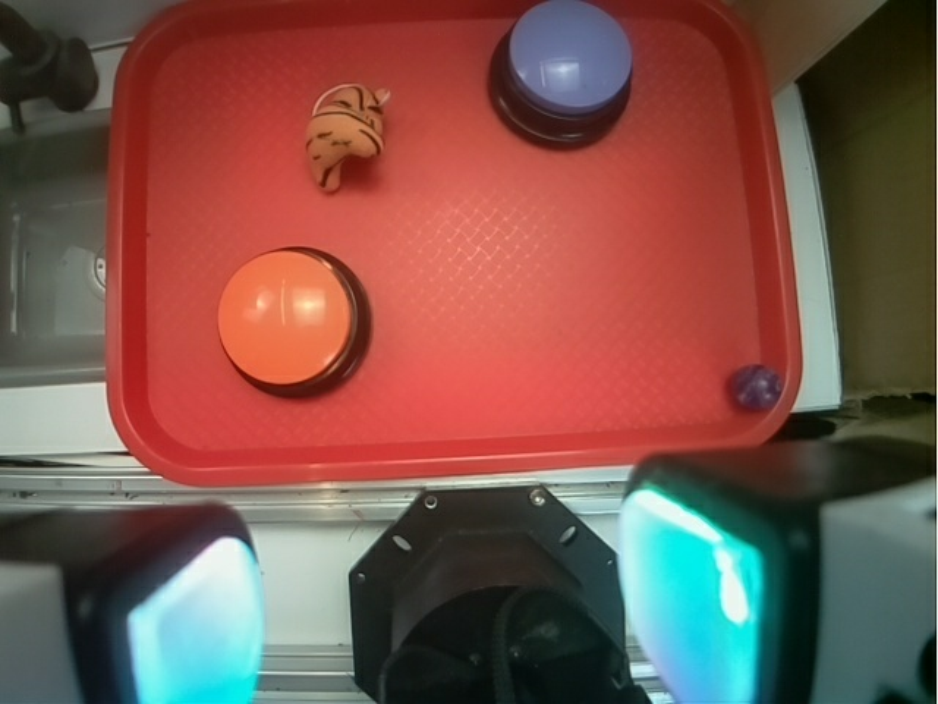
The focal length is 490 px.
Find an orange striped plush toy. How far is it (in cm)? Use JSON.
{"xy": [343, 134], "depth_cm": 27.2}
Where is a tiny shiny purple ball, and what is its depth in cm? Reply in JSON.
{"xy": [755, 386], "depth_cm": 27.9}
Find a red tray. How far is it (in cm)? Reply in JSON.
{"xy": [440, 292], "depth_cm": 30.0}
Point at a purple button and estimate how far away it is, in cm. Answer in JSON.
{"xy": [566, 68], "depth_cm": 27.7}
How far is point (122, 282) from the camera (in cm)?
28.3
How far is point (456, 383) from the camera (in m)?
0.30
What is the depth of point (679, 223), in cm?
30.6
